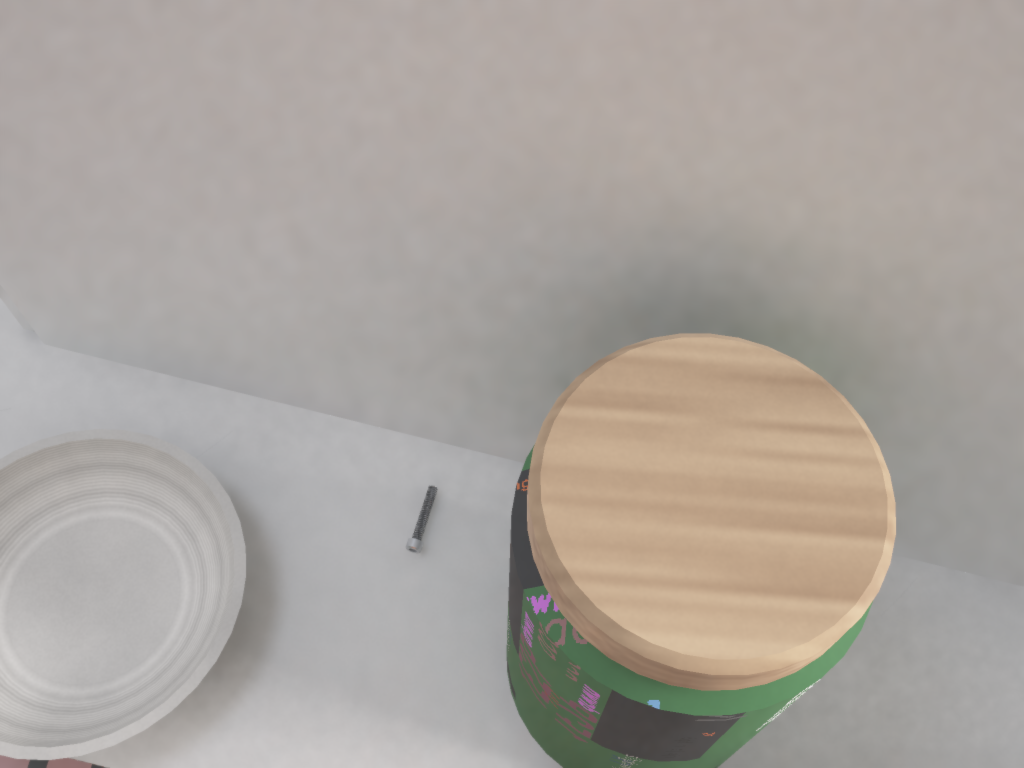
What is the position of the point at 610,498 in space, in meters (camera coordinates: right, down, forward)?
(0.017, 0.019, 0.183)

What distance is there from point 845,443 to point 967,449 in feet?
0.26

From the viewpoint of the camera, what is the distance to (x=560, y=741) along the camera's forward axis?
0.828 feet

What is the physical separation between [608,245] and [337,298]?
0.259ft

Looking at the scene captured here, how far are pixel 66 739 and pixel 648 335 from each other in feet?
0.57

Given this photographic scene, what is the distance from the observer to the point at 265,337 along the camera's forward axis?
294mm

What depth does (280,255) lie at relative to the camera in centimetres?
25.5

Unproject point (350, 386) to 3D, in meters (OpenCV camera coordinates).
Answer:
(-0.046, 0.001, 0.308)

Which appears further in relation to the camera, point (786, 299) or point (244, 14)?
point (786, 299)

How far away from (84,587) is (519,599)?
0.500 feet

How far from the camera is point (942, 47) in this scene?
0.510ft

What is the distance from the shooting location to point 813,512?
0.597ft

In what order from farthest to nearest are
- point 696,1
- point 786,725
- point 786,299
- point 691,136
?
point 786,725
point 786,299
point 691,136
point 696,1

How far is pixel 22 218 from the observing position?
27.2 centimetres

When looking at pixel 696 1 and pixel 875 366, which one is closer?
pixel 696 1

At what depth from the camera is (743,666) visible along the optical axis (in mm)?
171

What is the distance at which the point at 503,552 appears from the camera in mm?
309
